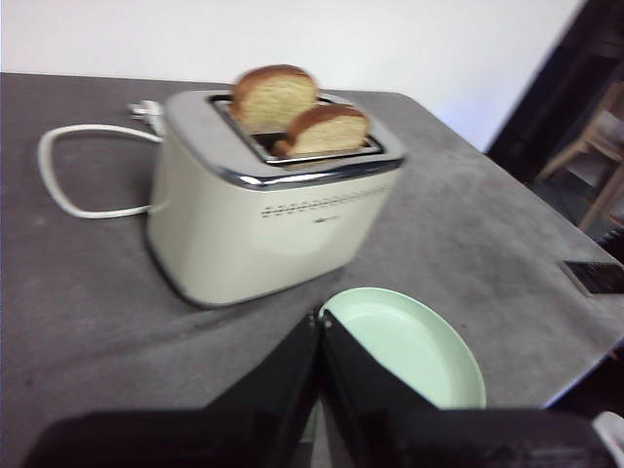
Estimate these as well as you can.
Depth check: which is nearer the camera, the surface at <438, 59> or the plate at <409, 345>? the plate at <409, 345>
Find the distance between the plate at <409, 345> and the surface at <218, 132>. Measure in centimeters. roughly 32.2 centimeters
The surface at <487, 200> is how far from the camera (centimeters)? roughly 89.5 centimeters
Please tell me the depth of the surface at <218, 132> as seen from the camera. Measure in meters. roughly 0.396 meters
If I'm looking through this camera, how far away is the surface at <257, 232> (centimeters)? roughly 40.3 centimeters
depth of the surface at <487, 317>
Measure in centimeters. roughly 62.0 centimeters
